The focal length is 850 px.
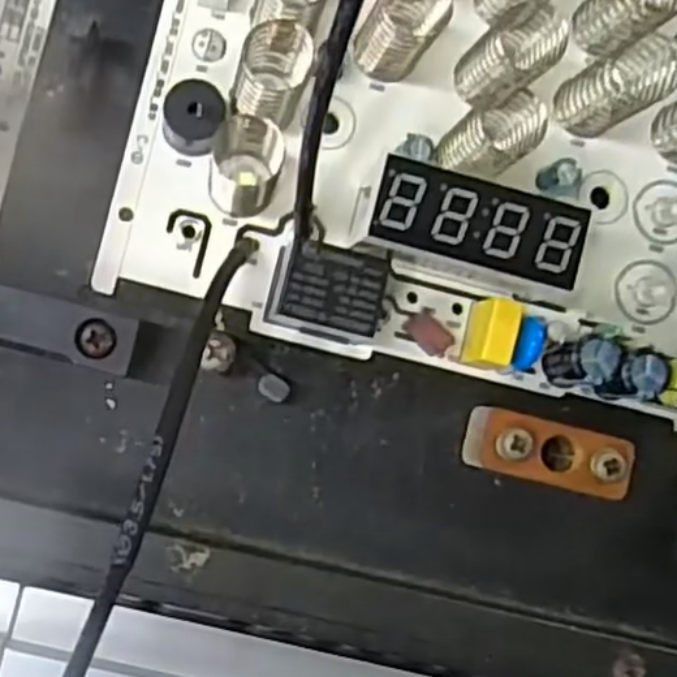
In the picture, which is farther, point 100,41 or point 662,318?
point 662,318

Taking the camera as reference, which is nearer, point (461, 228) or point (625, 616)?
point (461, 228)

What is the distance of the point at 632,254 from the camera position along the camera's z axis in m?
0.188

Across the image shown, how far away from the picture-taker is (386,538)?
177 mm

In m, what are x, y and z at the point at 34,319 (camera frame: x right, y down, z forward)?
(-0.056, -0.003, 0.151)

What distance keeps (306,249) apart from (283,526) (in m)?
0.057

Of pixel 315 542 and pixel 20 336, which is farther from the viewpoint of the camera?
pixel 315 542

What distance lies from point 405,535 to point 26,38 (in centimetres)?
12.7

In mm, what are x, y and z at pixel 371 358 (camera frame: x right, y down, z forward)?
(7, 4, 176)

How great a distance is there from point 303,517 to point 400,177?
0.070 metres

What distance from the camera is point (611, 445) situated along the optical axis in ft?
0.566

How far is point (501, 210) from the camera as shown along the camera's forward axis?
164mm

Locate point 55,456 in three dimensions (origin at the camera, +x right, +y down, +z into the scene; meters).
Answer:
(-0.056, 0.023, 0.162)

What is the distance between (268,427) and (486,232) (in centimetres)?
5.6

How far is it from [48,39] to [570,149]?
11.0 cm

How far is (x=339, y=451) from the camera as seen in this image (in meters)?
0.175

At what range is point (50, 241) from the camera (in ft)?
0.540

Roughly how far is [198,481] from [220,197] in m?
0.058

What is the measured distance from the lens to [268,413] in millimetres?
171

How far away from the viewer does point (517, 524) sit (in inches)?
7.18

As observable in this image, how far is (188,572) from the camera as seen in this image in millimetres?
156
